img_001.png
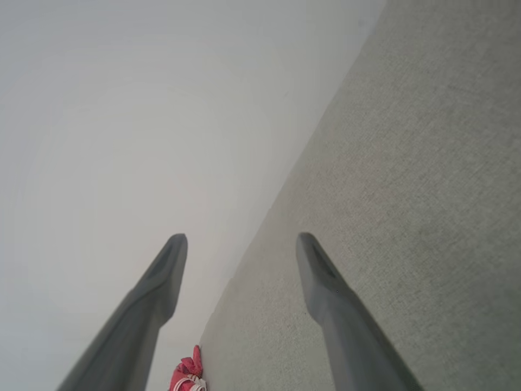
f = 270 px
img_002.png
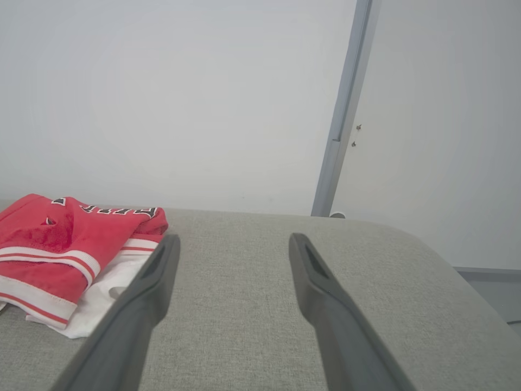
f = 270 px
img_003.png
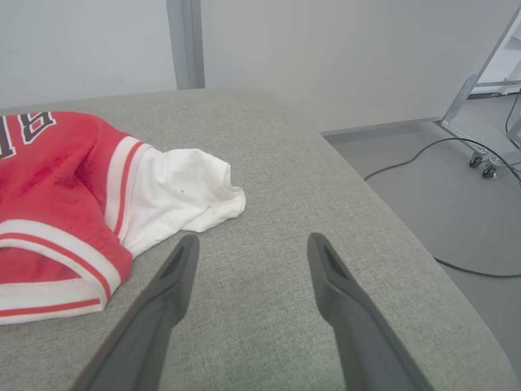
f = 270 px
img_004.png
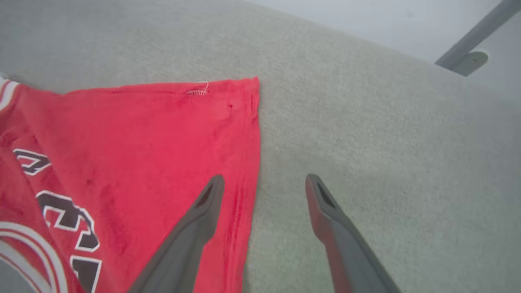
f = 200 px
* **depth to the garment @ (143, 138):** 21.8 centimeters
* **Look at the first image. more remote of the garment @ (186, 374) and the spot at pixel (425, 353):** the garment @ (186, 374)
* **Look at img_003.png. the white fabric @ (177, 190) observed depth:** 18.3 centimeters
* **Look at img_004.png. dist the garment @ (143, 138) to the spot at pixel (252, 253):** 16.8 centimeters
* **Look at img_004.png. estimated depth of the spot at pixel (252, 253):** 19.9 centimeters
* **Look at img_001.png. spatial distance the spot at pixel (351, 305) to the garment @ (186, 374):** 57.2 centimeters
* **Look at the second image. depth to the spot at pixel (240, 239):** 36.8 centimeters
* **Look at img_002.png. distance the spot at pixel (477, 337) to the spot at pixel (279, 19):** 52.7 centimeters
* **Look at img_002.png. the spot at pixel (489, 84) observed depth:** 59.6 centimeters
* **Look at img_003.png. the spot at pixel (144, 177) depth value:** 17.8 centimeters
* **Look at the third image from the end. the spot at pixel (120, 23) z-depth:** 43.1 centimeters
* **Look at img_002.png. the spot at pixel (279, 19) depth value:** 48.0 centimeters
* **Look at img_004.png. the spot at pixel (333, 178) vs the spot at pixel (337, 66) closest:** the spot at pixel (333, 178)
